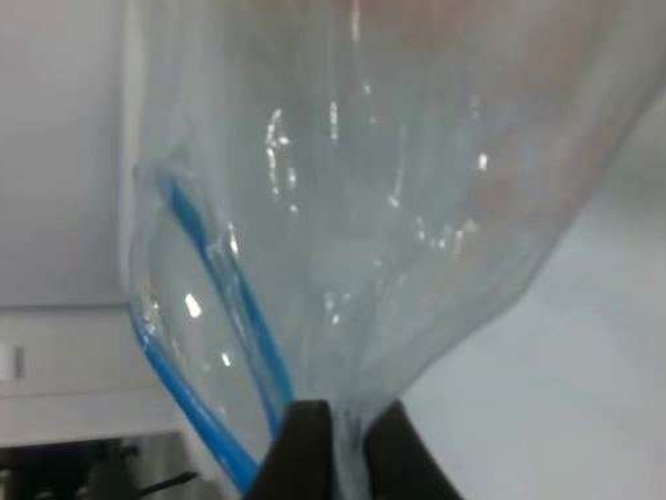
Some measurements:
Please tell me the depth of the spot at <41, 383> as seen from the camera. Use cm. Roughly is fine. about 173 centimetres
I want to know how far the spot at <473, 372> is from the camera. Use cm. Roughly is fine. about 24 centimetres
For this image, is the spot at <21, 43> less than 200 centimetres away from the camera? yes
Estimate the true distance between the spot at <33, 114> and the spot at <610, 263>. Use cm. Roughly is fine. about 86 centimetres
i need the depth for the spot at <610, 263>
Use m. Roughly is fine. about 0.19 metres
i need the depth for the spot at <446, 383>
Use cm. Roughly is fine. about 25 centimetres
